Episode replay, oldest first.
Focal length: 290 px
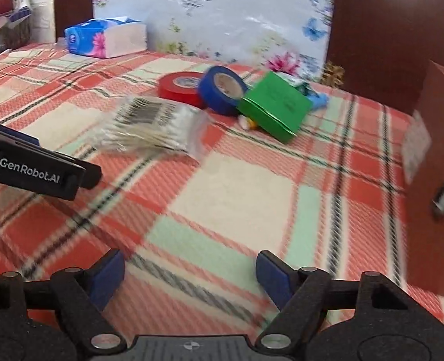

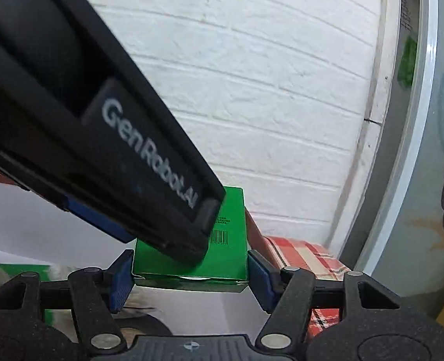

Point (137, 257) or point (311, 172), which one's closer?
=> point (137, 257)
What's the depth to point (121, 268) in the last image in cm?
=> 10.6
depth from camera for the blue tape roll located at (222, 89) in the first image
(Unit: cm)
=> 28.6
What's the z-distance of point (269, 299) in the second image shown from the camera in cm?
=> 9.7
